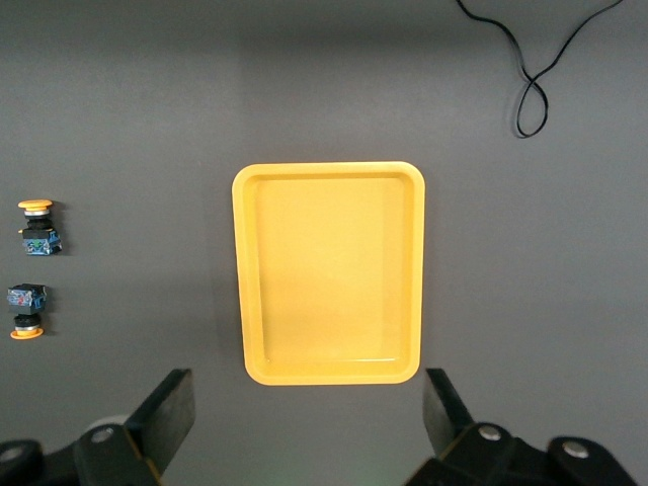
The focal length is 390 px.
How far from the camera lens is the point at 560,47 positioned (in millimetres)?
523

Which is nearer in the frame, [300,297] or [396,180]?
[396,180]

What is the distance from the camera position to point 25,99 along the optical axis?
1.805 feet

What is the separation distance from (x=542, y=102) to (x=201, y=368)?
644 mm

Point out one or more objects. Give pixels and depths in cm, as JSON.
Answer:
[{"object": "yellow tray", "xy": [330, 169], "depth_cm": 53.6}, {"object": "yellow buttons", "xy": [25, 310], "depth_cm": 58.6}]

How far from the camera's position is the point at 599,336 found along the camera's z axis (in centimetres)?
60.7

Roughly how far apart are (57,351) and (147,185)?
0.319 m

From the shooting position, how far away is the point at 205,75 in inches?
21.23

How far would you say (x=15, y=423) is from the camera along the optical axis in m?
0.657

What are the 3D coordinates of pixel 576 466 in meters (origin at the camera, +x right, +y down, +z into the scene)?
(0.058, 0.051, 0.090)

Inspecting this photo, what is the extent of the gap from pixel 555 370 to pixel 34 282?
83.3 cm

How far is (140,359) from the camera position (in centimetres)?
62.9

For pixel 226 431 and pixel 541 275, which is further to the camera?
pixel 226 431

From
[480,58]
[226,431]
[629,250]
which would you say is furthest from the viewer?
[226,431]

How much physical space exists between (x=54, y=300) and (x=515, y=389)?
0.750 meters

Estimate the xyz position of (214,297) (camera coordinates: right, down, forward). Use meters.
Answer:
(-0.174, 0.081, 0.605)

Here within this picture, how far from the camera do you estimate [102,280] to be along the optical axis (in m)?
0.604

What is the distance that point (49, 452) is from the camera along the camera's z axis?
2.186 ft
